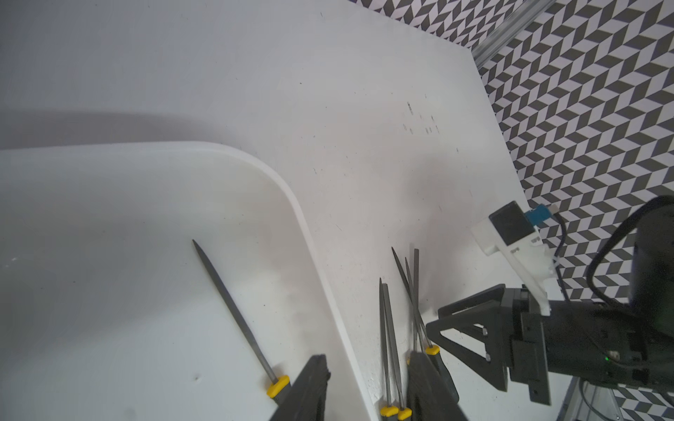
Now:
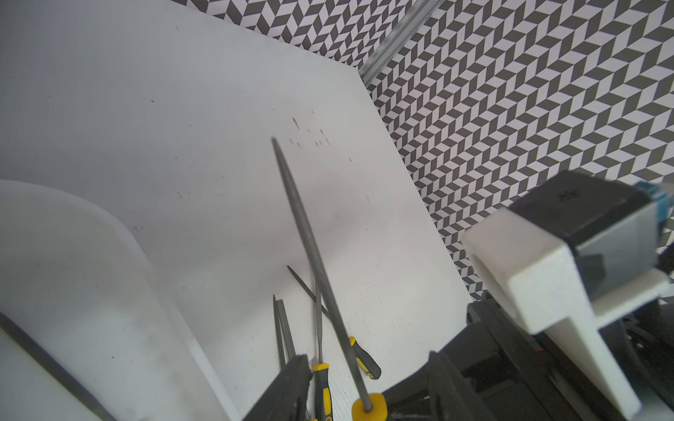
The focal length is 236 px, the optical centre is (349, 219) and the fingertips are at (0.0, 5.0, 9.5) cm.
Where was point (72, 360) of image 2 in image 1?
[240, 300]
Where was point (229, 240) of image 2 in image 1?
[346, 217]
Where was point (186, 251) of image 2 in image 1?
[315, 222]
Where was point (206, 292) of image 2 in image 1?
[327, 263]
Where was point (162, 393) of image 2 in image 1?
[294, 346]
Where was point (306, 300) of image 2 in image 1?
[403, 290]
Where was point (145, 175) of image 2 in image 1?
[289, 151]
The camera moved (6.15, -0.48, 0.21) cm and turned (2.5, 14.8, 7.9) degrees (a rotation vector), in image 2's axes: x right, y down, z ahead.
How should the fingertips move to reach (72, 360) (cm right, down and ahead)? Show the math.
Match in image 1: (240, 300)
Lens distortion: small
With the camera's turn undone = (240, 300) rotated by (-2.5, -14.8, -7.9) degrees = (167, 349)
Shift in x = 167 - 72 = 95 px
Pixels from centre = 167 - 349 = -182 px
Depth = (focal length * move right - pixels from centre * move ahead) / shift = (236 * 6.15 - (-182) * 0.21) / 95 = (1451.4 - (-38.22)) / 95 = 1489.62 / 95 = 15.7 cm
Right of the camera ≈ -18.6 cm
Down from the camera ≈ 8.7 cm
Offset = (right, down, depth) - fingertips = (-18.6, 8.7, 15.7) - (0.0, 5.0, 9.5) = (-18.6, 3.7, 6.2) cm
Between the fingers? no
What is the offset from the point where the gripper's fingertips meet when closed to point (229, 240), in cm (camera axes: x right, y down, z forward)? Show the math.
Match in image 1: (346, 217)
Lens distortion: small
With the camera's turn undone = (346, 217) rotated by (-2.5, -14.8, -7.9) degrees = (284, 232)
Shift in x = 284 - 229 = 55 px
Pixels from centre = 284 - 349 = -65 px
Depth = (focal length * move right - pixels from centre * move ahead) / shift = (236 * 6.15 - (-65) * 0.21) / 55 = (1451.4 - (-13.65)) / 55 = 1465.05 / 55 = 26.6 cm
Right of the camera ≈ -13.7 cm
Down from the camera ≈ 2.1 cm
Offset = (right, down, depth) - fingertips = (-13.7, 2.1, 26.6) - (0.0, 5.0, 9.5) = (-13.7, -2.9, 17.1) cm
Between the fingers? no
